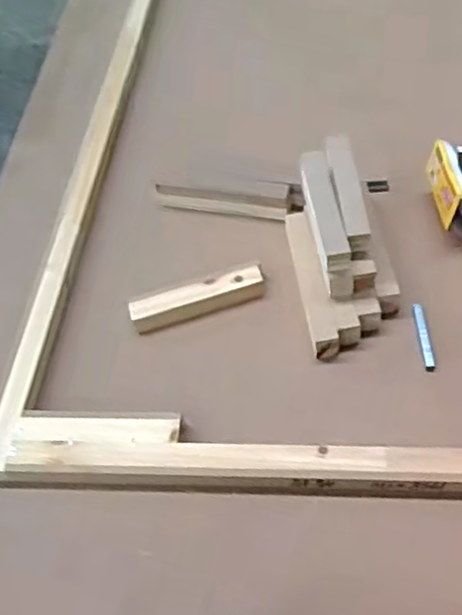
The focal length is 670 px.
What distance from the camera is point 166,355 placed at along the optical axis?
0.893 meters

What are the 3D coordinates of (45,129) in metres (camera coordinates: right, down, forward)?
(-0.331, -0.319, 1.218)

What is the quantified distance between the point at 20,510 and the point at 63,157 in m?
0.597

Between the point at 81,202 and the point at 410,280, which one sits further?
the point at 81,202

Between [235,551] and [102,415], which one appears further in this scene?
[102,415]

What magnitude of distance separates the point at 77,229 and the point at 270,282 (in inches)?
12.59

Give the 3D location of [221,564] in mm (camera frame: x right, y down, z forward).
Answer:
(-10, 277, 723)

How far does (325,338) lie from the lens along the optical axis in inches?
32.78

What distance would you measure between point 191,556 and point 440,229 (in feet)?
1.855

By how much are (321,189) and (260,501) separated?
1.331 ft

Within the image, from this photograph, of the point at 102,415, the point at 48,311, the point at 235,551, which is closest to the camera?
the point at 235,551

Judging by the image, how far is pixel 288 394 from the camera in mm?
849

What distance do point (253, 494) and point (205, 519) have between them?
2.37 inches

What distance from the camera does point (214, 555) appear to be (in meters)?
0.727

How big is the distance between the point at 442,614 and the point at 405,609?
0.041m

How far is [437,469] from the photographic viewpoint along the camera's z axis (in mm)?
720

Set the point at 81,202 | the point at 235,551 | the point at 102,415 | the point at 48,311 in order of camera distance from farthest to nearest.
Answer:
the point at 81,202 > the point at 48,311 > the point at 102,415 > the point at 235,551

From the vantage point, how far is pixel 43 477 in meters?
0.802

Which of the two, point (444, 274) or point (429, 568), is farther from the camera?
point (444, 274)

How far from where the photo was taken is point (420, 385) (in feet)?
2.692

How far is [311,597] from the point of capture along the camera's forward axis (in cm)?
72.0

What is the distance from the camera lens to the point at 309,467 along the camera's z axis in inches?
29.34

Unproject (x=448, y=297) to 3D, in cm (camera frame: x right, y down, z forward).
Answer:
(29.5, -1.3, 88.4)
